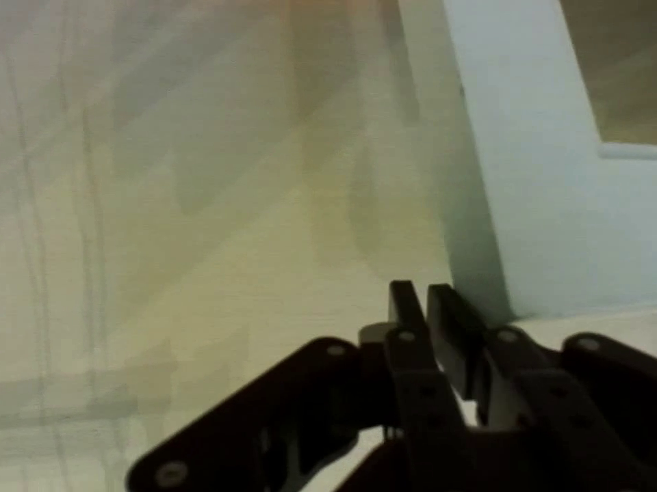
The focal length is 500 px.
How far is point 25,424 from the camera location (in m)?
0.42

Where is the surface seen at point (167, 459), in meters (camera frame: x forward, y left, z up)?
(0.086, 0.028, -0.037)

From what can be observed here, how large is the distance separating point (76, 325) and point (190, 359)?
4.27 inches

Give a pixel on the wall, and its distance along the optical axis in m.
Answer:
[226,240], 0.446 m

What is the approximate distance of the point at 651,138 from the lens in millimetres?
419

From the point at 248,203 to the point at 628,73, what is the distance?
0.35 m

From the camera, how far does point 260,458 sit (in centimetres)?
9.0

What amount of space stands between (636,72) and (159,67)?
43.7 cm

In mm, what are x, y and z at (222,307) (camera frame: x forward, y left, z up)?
(432, 91, -53)

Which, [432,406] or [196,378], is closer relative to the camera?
[432,406]

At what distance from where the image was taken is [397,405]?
9.4 cm

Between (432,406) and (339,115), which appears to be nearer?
(432,406)

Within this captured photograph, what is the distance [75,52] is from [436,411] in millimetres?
543

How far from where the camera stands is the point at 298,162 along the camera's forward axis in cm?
45.9

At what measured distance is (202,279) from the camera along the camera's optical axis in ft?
1.44

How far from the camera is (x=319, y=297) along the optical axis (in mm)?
427

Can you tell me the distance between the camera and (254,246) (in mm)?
443

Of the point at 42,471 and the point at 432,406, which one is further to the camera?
the point at 42,471
